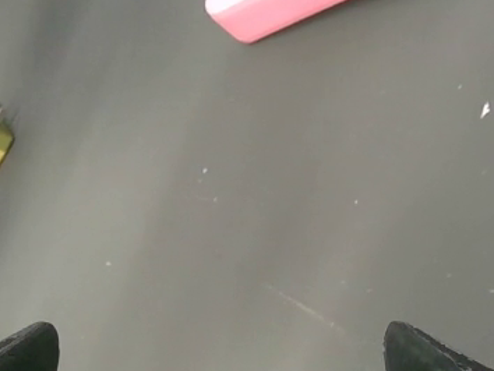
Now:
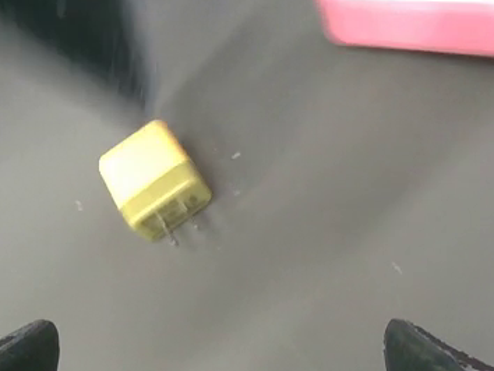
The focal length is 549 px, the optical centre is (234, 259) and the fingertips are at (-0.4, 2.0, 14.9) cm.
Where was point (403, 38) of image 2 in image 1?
[289, 15]
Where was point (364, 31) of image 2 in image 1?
[257, 25]
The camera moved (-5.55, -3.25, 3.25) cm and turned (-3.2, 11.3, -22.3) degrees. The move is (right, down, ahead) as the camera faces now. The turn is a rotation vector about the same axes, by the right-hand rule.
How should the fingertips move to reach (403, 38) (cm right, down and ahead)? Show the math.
In image 1: (289, 15)
Lens distortion: small
Corrected for the turn = (289, 15) rotated by (3.2, -11.3, 22.3) degrees = (279, 2)
Shift in x = 279 - 403 = -124 px
Pixels from centre = 279 - 234 = 45 px
Depth = (focal length * move right - pixels from centre * move ahead) / shift = (549 * (-5.55) - 45 * 3.25) / (-124) = (-3046.95 - 146.25) / (-124) = -3193.2 / (-124) = 25.8 cm
Right of the camera ≈ 8.1 cm
Down from the camera ≈ -10.5 cm
From the fingertips = (right, down, depth) - fingertips = (8.1, -10.5, 25.8) - (-0.4, 2.0, 14.9) = (8.5, -12.5, 10.9) cm
Would the fingertips close on that exact spot? no
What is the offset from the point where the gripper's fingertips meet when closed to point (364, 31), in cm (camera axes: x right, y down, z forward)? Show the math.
In image 1: (257, 25)
Lens distortion: small
Corrected for the turn = (257, 25) rotated by (3.2, -11.3, 22.3) degrees = (246, -4)
Shift in x = 246 - 364 = -118 px
Pixels from centre = 246 - 234 = 12 px
Depth = (focal length * move right - pixels from centre * move ahead) / shift = (549 * (-5.55) - 12 * 3.25) / (-118) = (-3046.95 - 39) / (-118) = -3085.95 / (-118) = 26.2 cm
Right of the camera ≈ 6.3 cm
Down from the camera ≈ -11.0 cm
From the fingertips = (right, down, depth) - fingertips = (6.3, -11.0, 26.2) - (-0.4, 2.0, 14.9) = (6.7, -13.0, 11.3) cm
Would the fingertips close on that exact spot? no
